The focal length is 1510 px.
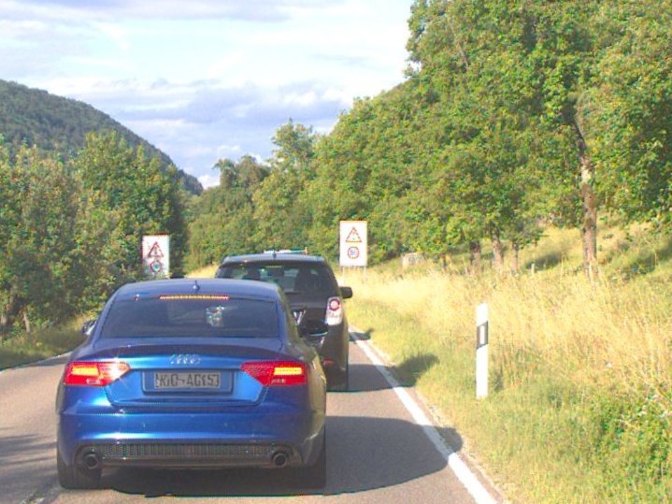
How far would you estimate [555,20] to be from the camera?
29255 mm

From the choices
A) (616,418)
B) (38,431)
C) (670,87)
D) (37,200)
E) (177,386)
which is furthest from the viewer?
(37,200)

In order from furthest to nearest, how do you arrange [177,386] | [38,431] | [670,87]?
[670,87] > [38,431] > [177,386]

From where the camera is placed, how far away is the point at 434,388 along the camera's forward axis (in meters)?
17.9

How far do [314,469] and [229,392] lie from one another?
0.79 metres

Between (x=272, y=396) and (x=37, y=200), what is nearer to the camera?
(x=272, y=396)

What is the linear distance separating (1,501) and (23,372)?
1341cm

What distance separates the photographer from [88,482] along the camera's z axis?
32.7 feet

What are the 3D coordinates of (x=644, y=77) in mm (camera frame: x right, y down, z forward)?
(5235, -2820, 25557)

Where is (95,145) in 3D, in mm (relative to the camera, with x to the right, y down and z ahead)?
(-12545, -5316, 78878)

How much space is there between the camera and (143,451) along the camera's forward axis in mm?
9350

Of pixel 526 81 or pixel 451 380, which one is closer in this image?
pixel 451 380

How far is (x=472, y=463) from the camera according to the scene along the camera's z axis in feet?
38.4

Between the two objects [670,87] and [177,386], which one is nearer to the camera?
[177,386]

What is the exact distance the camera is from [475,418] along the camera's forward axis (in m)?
14.4

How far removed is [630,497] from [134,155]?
7226cm

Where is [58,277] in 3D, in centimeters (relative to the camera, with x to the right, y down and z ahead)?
(-878, 76, 4775)

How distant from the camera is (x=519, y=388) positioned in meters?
15.8

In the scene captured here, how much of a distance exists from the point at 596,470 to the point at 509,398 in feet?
17.5

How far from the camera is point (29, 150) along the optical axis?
48627 mm

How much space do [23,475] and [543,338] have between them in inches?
329

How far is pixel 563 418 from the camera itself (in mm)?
13039

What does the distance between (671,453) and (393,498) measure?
1.92 m
